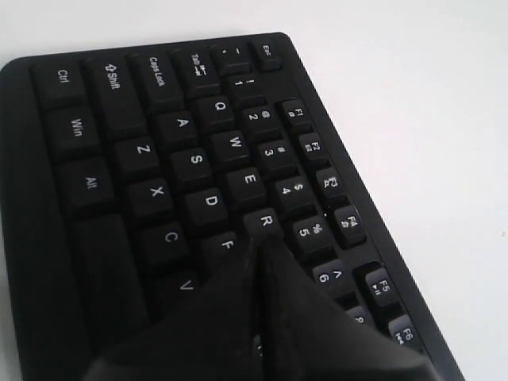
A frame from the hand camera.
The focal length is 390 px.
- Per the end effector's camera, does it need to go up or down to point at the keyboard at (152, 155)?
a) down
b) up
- b)
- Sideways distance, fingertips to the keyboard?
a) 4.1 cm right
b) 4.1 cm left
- b)
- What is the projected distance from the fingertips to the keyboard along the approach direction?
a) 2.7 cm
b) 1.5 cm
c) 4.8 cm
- c)
